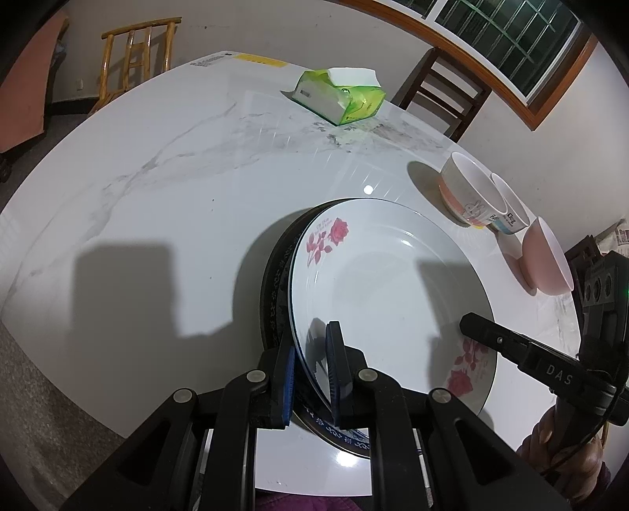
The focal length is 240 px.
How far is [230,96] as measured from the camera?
0.935 feet

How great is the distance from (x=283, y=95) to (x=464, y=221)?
34.3 centimetres

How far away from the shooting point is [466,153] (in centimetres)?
51.3

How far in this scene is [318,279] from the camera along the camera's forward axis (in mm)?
153

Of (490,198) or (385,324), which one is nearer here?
(385,324)

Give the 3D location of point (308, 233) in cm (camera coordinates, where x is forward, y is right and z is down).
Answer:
(13.9, -0.3, -1.9)

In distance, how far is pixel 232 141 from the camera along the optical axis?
0.232m

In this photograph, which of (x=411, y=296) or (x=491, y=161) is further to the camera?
(x=491, y=161)

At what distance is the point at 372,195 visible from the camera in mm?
254

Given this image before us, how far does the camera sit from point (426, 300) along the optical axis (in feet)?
0.619

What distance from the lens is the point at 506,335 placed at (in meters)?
0.128

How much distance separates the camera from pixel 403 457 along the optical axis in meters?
0.043

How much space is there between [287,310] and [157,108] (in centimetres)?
33.5

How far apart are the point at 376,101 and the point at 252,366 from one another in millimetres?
418

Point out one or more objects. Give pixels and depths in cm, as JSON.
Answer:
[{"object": "round marble table", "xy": [157, 177], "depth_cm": 18.0}, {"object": "green tissue pack", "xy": [342, 96], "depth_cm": 27.9}, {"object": "dark blue patterned plate", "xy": [274, 291], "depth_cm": 13.1}]

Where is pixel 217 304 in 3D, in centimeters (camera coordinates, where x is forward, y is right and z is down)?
(15.0, -6.3, 2.5)

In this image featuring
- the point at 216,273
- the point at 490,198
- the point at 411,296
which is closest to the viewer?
the point at 216,273

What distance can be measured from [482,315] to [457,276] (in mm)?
42
